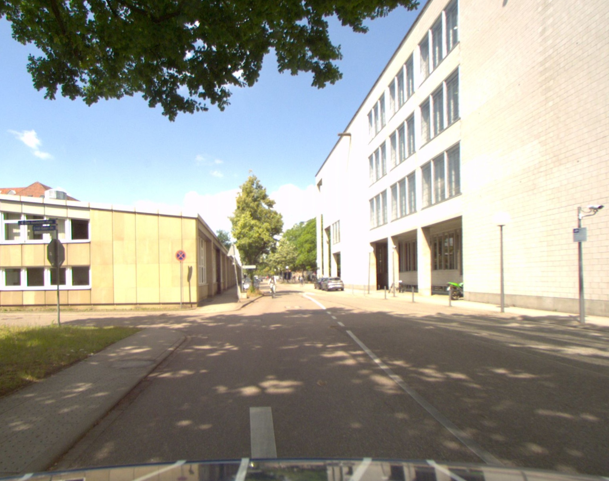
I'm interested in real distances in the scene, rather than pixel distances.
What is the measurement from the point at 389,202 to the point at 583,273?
1883cm

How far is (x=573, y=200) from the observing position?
15.1 metres

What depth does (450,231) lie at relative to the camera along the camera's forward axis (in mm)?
28987

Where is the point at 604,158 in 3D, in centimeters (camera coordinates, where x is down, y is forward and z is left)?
(-257, 1407, -965)

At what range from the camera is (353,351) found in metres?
8.06

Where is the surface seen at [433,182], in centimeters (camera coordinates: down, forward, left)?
(-358, 2520, -792)

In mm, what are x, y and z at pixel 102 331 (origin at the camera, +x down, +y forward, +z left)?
(2901, 10528, 6512)

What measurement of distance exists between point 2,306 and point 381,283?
115 feet

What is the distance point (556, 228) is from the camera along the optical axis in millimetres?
15755

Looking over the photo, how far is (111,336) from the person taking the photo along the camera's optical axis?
9.59 meters

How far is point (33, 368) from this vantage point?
555 centimetres

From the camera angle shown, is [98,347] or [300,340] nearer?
[98,347]

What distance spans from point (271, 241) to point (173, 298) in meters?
12.6

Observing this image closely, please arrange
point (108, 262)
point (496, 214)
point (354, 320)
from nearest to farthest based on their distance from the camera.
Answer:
point (354, 320)
point (108, 262)
point (496, 214)

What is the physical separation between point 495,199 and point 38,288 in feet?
78.1

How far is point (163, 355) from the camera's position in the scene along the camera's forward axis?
7.28 meters

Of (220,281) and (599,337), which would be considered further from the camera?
(220,281)

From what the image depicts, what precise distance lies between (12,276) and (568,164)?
85.0 ft

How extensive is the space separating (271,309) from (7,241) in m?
14.9

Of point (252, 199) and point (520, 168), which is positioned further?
point (252, 199)

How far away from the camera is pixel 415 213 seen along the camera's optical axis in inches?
1084

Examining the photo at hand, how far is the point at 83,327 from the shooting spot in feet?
38.5

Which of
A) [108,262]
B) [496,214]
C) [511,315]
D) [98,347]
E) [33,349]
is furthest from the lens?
[496,214]
